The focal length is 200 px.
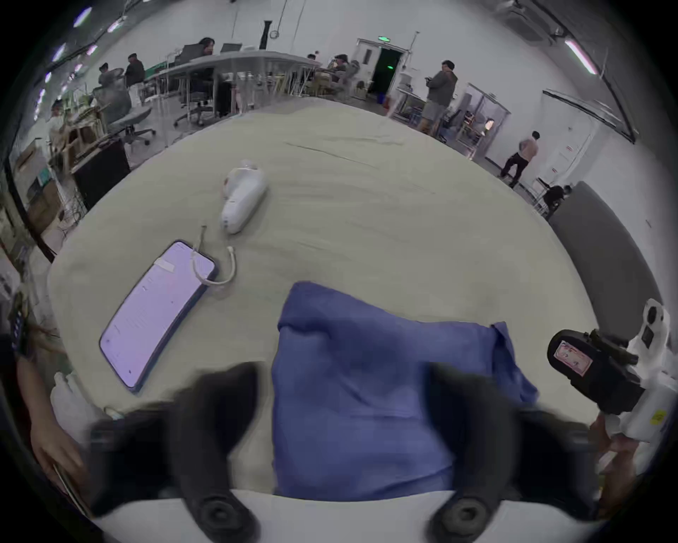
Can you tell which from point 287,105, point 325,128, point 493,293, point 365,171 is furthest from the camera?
point 287,105

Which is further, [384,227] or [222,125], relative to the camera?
[222,125]

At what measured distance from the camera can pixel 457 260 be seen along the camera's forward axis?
0.980 feet

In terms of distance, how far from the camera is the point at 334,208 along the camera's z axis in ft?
0.960

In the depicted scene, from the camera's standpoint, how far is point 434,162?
0.601 meters

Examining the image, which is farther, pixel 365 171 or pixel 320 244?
pixel 365 171

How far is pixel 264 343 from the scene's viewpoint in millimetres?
163

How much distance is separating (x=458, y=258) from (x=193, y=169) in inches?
19.92

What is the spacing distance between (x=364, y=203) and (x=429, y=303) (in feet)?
0.615

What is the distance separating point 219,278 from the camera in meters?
0.185

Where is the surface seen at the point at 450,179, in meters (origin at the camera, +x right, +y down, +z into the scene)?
(0.355, -0.295, 0.536)

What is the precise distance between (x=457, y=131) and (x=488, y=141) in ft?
3.993

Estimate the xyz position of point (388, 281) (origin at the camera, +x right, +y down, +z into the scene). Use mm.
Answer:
(59, 11, 238)

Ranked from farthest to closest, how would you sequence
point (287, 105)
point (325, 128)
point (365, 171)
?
1. point (287, 105)
2. point (325, 128)
3. point (365, 171)

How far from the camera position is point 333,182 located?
1.098 feet

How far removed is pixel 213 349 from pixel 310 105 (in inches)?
39.70

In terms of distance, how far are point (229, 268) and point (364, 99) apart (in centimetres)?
701.1

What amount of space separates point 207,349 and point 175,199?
0.800ft

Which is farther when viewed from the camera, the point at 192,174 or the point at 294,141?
the point at 294,141

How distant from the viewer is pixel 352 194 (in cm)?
32.6

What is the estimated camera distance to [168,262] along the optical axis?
16.7 centimetres

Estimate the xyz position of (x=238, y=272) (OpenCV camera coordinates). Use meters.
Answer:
(-0.106, 0.000, 0.196)

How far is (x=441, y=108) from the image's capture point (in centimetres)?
262.1
